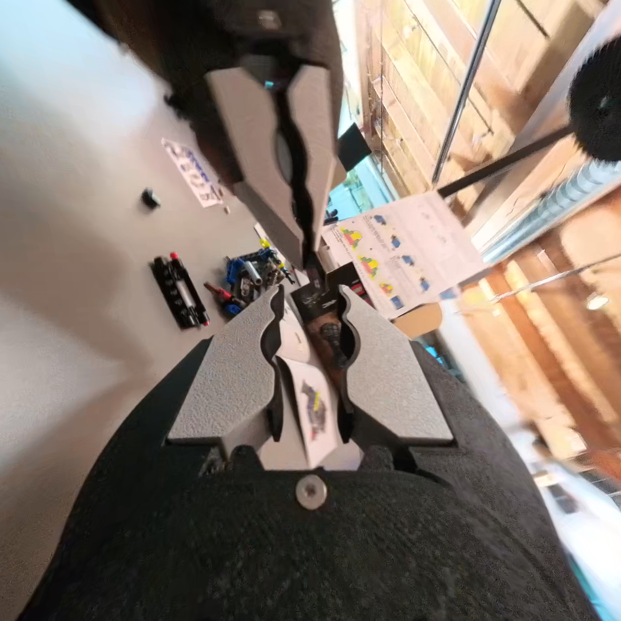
The grey table near 67,235 has a depth from the camera of 14.1 cm.
In the depth comparison of the spot at 172,294 and the instruction sheet near 403,255, the closer one is the spot at 172,294.
In camera coordinates, the spot at 523,225 has a depth of 276.2 cm.
In camera coordinates, the spot at 199,41 has a depth of 10.2 cm.
Between the spot at 453,466 and the spot at 570,113, the object deeper in the scene is the spot at 570,113.
Straight-line distance, the instruction sheet near 403,255 to the spot at 527,201: 320.9 cm.
The segment joining the spot at 453,466 and the grey table near 67,235 has a length of 19.9 cm.
Given the spot at 527,201 and the spot at 485,569, the farther one from the lens is the spot at 527,201.
